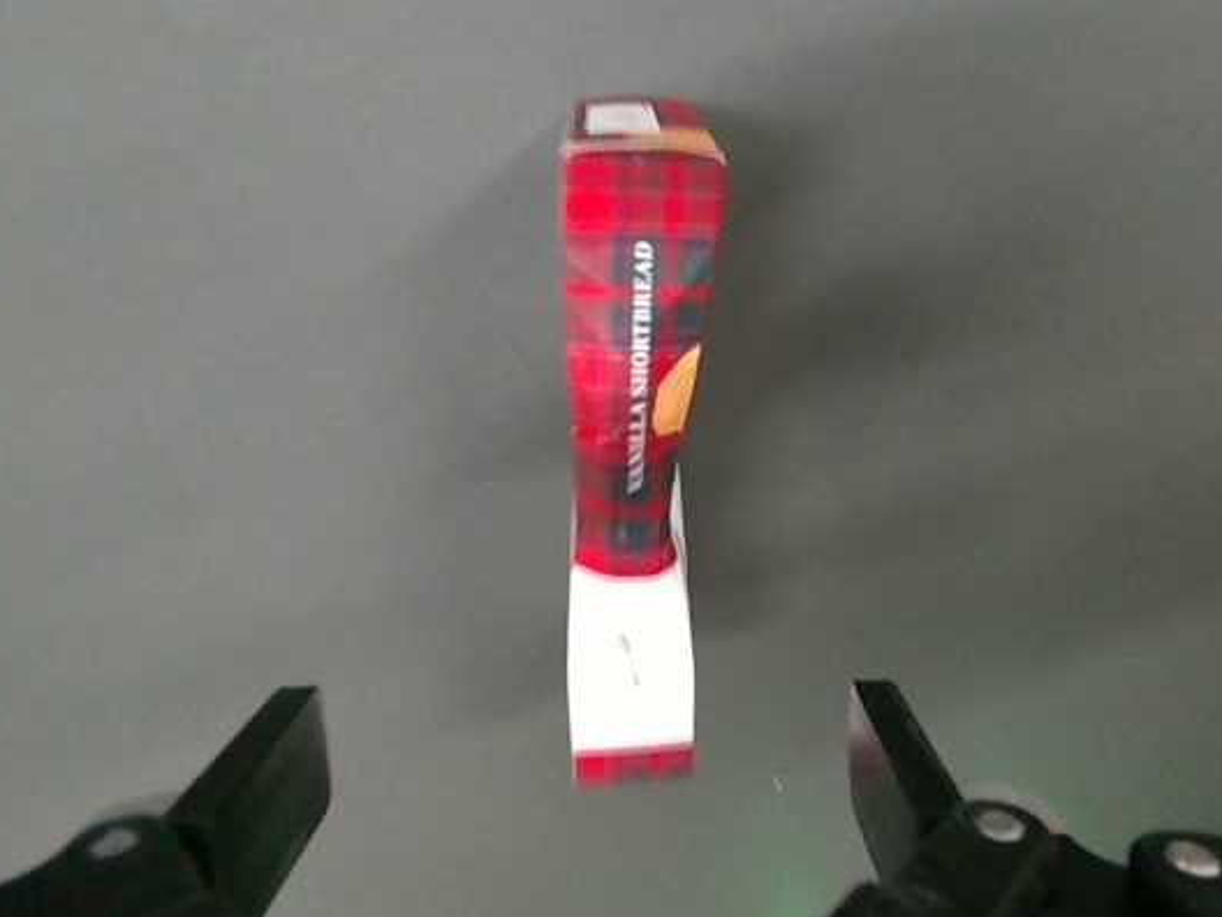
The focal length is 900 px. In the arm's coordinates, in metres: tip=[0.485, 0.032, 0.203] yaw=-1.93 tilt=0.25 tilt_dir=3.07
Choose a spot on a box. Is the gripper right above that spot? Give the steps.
Box: at (635, 441)
Spot straight below the gripper: (576, 451)
Gap right in the picture ≈ 0.016 m
Gap up in the picture ≈ 0.005 m
Picture right, in the arm's axes = (cos(yaw), sin(yaw)) = (cos(-1.93), sin(-1.93)) = (-0.352, -0.936)
Picture up, in the arm's axes = (-sin(yaw), cos(yaw)) = (0.936, -0.352)
Move = gap right × picture right + gap up × picture up = 0.016 × (-0.352, -0.936) + 0.005 × (0.936, -0.352) = (-0.001, -0.017) m
Target = tip + move = (0.485, 0.032) + (-0.001, -0.017) = (0.484, 0.015) m
Distance to move = √((-0.001)² + (-0.017)²) = 0.017 m
Lined up (within 0.02 m)? 0.017 < 0.02, so yes
